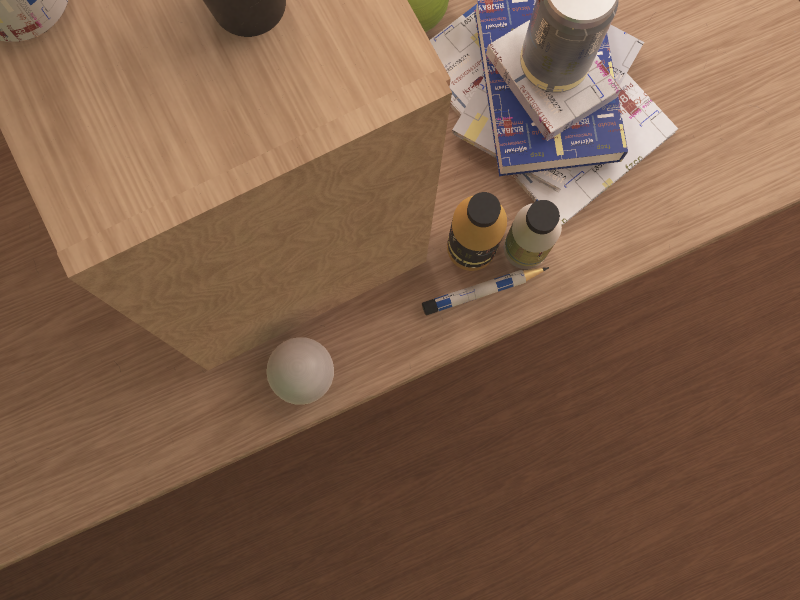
[INFO] Euclidean distance the marker located at <479, 290> to the bottle located at <533, 234>: 4.3 in
[INFO] the bottle located at <533, 234> depth: 37.1 in
[INFO] distance from the ball located at <300, 371> to the spot at <460, 82>: 14.2 in
[INFO] sensor-to-marker located at <479, 290> distance: 40.4 in
[INFO] depth of the ball located at <300, 371>: 37.7 in
